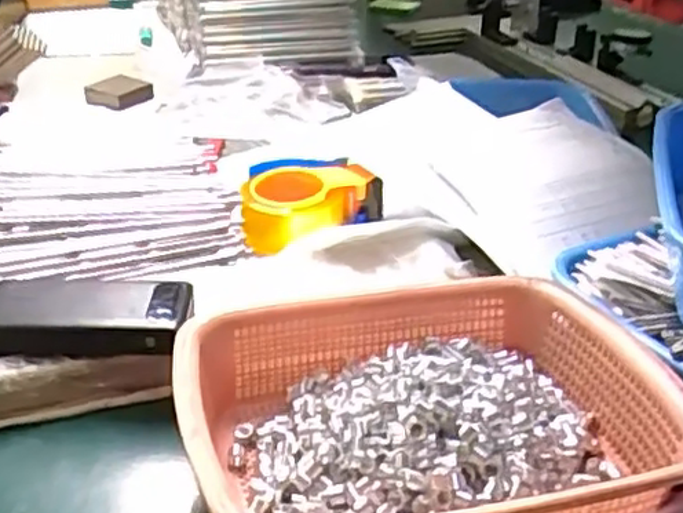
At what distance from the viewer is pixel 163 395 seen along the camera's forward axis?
588 mm

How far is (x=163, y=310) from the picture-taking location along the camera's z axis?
1.933 ft

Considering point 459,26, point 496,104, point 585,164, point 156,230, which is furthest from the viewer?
point 459,26

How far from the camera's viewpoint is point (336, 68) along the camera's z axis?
1153 millimetres

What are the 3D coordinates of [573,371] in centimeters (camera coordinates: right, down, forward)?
(16.3, 8.1, 60.0)

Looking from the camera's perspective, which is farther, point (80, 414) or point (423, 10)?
point (423, 10)

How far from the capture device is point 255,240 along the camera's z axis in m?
0.793

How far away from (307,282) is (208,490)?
30.0 cm

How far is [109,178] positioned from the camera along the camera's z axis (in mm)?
770

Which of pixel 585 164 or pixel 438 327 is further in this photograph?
pixel 585 164

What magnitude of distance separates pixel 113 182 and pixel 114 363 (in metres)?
0.243

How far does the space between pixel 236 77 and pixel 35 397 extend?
0.721 meters

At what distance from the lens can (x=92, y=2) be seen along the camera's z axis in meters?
1.628

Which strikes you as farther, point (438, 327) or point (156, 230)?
point (156, 230)

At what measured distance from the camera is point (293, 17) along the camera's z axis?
1.215 m

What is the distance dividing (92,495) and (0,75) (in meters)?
0.606

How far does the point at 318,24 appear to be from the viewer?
48.29 inches

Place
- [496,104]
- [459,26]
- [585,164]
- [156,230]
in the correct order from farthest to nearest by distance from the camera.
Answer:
[459,26] > [496,104] > [585,164] > [156,230]

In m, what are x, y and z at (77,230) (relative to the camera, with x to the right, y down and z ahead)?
(-0.231, -0.022, 0.707)

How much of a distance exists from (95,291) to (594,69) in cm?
88.8

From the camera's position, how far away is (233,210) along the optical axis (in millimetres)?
766

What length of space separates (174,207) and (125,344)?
0.645 feet

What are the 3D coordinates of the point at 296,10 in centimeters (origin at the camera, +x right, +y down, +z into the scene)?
(-6.7, -36.9, 121.3)
